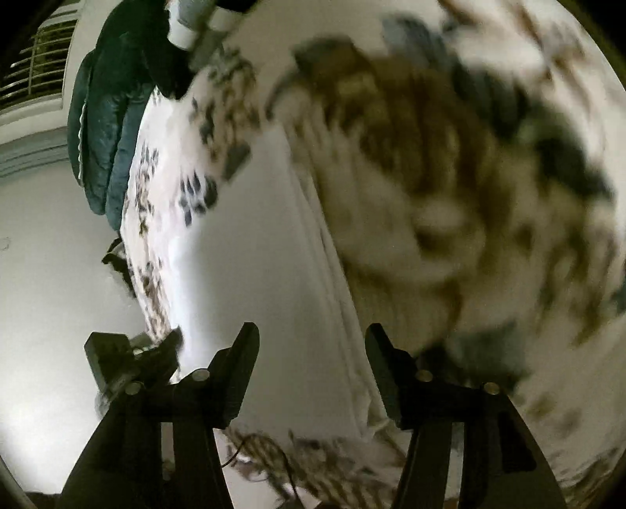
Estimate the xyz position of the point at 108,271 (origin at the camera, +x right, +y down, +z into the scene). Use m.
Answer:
(-1.569, 0.042, 1.341)

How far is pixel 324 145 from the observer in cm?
15.1

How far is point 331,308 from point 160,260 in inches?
15.81

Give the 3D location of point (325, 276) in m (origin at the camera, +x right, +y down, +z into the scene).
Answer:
(0.009, 0.007, 0.173)

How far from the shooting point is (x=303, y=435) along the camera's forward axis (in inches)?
9.46

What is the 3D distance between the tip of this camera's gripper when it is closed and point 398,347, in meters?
0.060

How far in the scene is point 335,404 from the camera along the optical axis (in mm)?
194

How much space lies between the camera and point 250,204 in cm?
20.7

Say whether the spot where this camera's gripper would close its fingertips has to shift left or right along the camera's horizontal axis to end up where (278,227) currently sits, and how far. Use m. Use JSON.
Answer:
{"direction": "left", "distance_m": 0.029}

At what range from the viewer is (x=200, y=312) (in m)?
0.327

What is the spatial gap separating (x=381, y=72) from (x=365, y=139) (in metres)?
0.052

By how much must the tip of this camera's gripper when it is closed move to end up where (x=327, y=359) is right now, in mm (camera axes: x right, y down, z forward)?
(10, 40, 59)

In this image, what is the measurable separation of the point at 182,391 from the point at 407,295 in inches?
5.01

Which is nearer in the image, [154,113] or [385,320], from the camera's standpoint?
[385,320]

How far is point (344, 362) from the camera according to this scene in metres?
0.178

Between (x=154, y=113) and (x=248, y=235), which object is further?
(x=154, y=113)

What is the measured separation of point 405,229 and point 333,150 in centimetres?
7.1

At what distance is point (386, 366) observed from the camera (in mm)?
85

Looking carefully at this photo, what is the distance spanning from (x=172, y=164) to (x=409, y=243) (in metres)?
0.354

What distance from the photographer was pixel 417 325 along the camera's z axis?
135mm

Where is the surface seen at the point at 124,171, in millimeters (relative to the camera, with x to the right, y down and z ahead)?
(-580, -290, 520)

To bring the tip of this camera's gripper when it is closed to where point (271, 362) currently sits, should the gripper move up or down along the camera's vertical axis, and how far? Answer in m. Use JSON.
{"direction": "down", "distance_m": 0.066}

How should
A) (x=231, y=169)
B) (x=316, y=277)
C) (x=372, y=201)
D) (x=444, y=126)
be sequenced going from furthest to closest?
(x=231, y=169)
(x=316, y=277)
(x=372, y=201)
(x=444, y=126)

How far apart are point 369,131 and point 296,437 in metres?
0.332

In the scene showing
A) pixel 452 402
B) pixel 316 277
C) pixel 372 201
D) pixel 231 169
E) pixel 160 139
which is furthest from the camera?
pixel 160 139

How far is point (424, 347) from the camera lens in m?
0.134

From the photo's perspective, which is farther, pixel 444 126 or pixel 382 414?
pixel 382 414
